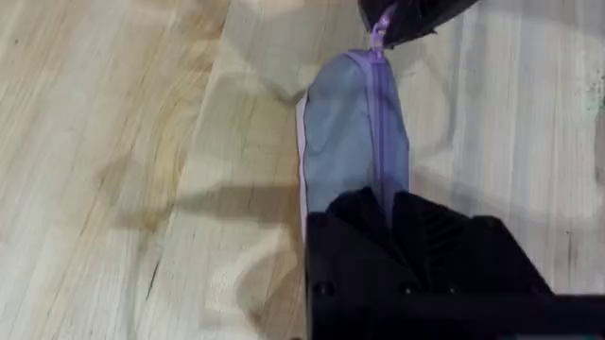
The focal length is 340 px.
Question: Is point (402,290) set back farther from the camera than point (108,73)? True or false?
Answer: false

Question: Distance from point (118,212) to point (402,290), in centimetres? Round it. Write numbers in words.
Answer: twenty-four centimetres

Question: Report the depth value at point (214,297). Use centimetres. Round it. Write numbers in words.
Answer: twenty-seven centimetres

